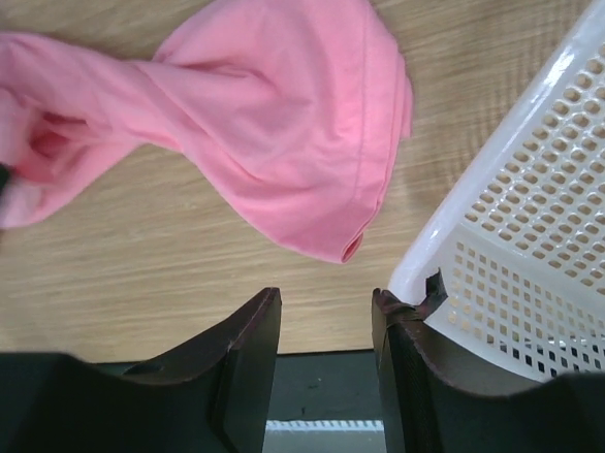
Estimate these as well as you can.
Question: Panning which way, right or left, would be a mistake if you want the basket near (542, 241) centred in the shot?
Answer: left

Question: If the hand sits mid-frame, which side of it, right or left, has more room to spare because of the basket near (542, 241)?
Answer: left

